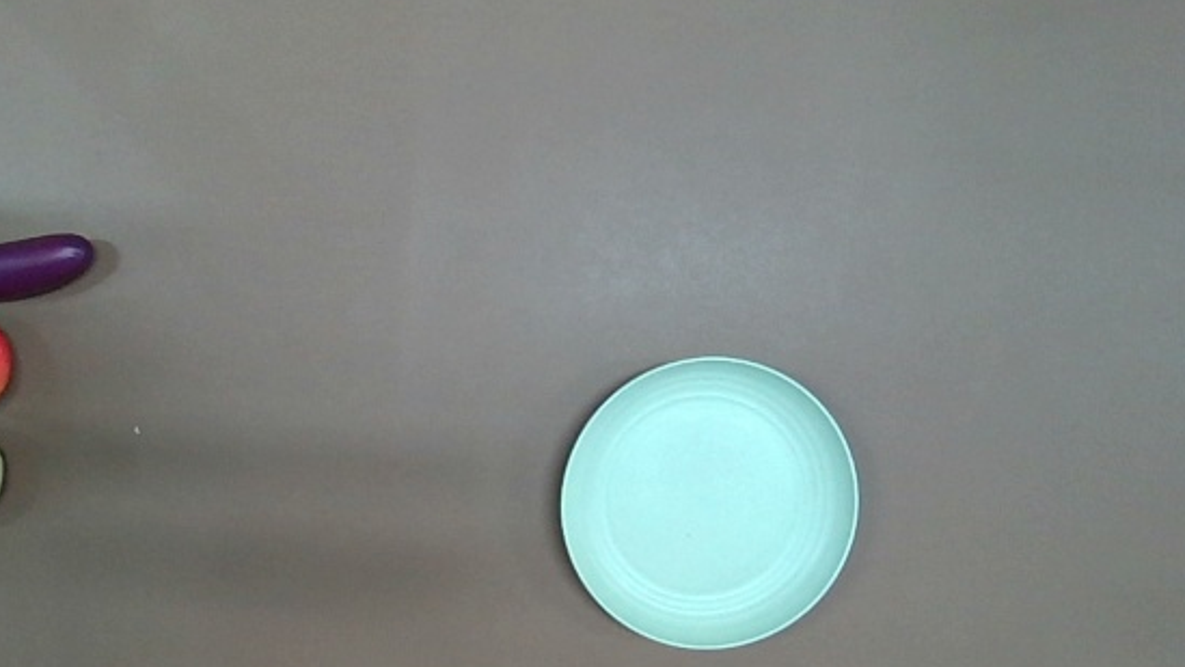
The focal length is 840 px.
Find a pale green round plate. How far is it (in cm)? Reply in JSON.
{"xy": [709, 484], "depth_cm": 64.4}
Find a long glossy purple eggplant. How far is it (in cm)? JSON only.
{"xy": [22, 268], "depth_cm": 61.7}
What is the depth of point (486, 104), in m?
0.628
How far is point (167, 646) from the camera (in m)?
0.674
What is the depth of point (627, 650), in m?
0.666
